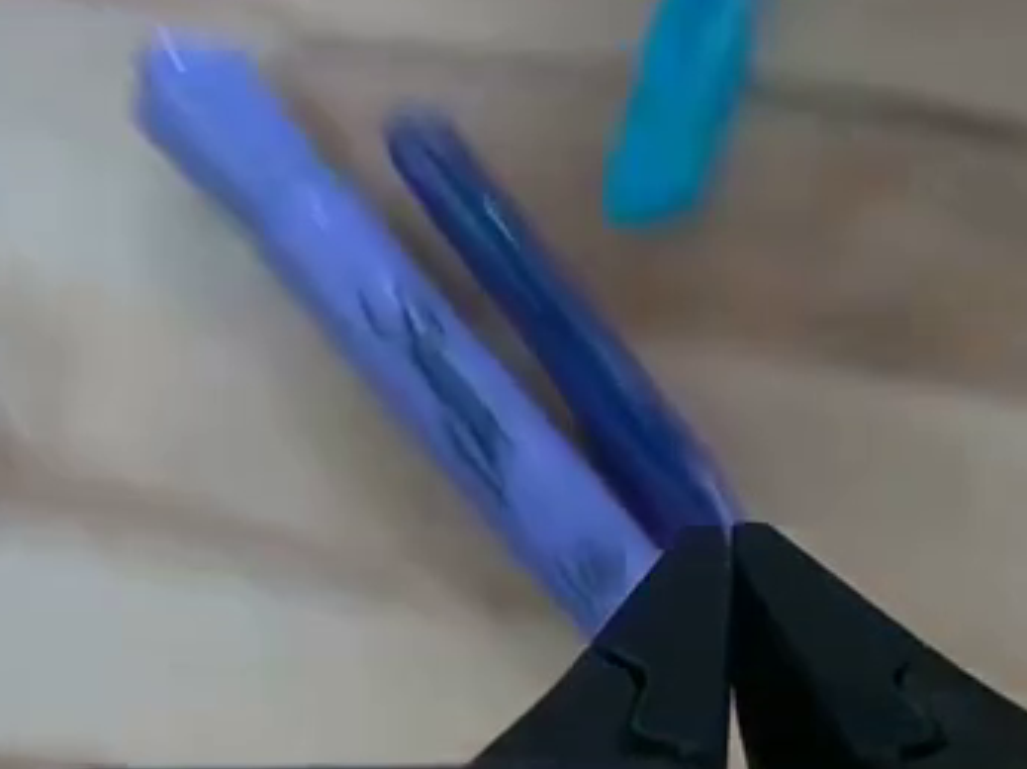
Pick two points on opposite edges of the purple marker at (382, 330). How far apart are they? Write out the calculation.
Actual span ≈ 1.6 cm
Edges: (351, 358), (432, 288)
Apparent span = √((432 − 351)² + (358 − 288)²) = 107 px
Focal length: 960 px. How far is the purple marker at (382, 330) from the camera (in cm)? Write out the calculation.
Depth = focal length × actual span ÷ apparent span = 960 × 1.6 ÷ 107 = 14.4 cm
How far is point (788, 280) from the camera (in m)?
0.154
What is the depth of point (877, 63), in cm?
14.8
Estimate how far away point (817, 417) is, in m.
0.159
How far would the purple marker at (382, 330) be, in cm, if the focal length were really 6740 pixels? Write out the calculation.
Depth = focal length × actual span ÷ apparent span = 6740 × 1.6 ÷ 107 = 100.8 cm
